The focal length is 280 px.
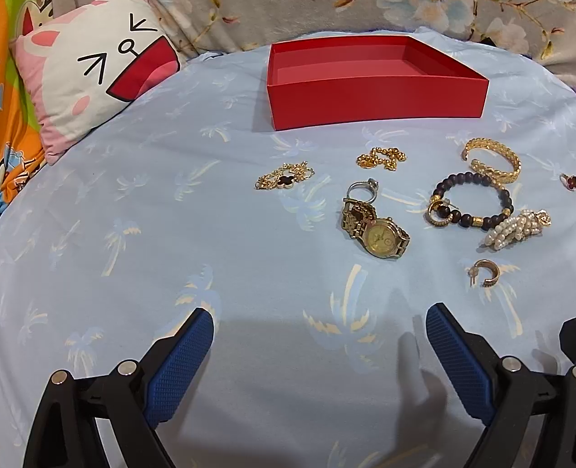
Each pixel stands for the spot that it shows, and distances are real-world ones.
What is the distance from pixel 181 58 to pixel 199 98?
253mm

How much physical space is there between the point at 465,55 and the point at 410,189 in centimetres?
42.8

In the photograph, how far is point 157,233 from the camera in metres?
0.195

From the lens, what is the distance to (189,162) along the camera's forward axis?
0.829ft

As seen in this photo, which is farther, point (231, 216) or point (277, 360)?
point (231, 216)

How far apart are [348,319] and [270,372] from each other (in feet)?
0.152

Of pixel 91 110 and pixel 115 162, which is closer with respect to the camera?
pixel 115 162

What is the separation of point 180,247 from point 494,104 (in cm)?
40.9

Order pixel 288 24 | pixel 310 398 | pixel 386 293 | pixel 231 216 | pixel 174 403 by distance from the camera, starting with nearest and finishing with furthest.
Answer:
pixel 174 403 < pixel 310 398 < pixel 386 293 < pixel 231 216 < pixel 288 24

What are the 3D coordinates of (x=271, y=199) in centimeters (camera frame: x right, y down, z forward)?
(-1.2, -2.4, 19.8)

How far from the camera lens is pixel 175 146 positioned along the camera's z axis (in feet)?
0.928

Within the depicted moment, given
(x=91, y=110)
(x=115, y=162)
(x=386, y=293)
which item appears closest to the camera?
(x=386, y=293)

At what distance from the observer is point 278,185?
0.205 meters

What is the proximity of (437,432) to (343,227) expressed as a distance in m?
0.128

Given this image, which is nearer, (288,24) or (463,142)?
(463,142)

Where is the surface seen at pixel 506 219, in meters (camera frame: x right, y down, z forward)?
(0.136, -0.008, 0.135)

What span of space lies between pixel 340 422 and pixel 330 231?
0.362ft

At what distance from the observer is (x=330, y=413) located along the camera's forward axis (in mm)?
103

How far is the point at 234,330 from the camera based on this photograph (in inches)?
5.41

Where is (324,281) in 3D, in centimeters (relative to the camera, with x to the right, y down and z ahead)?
(1.9, 2.6, 14.9)

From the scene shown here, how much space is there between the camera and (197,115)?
336 mm

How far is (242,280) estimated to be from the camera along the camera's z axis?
0.516 ft

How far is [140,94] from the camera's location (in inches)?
18.06
